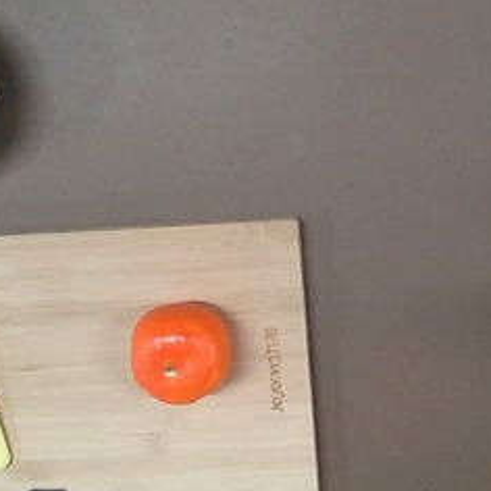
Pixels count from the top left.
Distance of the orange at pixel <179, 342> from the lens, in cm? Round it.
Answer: The orange at pixel <179, 342> sits about 57 cm away.
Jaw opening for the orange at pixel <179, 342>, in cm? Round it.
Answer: Probably around 7 cm.
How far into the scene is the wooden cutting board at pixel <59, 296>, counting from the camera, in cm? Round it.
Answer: It's about 63 cm away.
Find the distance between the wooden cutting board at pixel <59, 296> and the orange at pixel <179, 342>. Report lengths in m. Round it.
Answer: Approximately 0.13 m.
